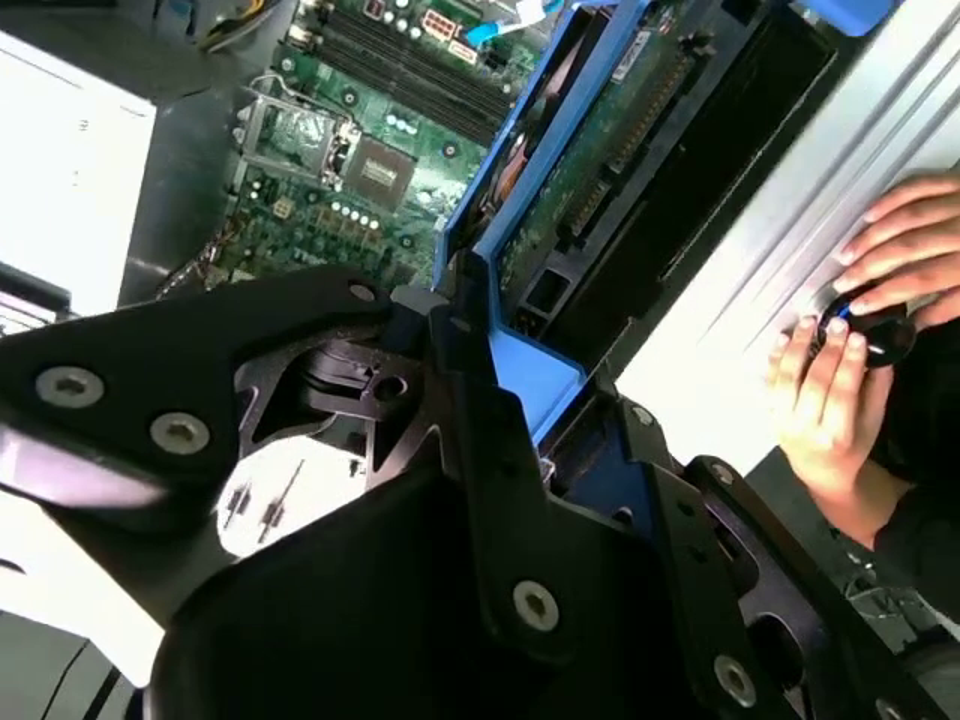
Does the square chip seen at column 378, row 176 measure less than 20 millimetres from side to side?
Answer: Nope.
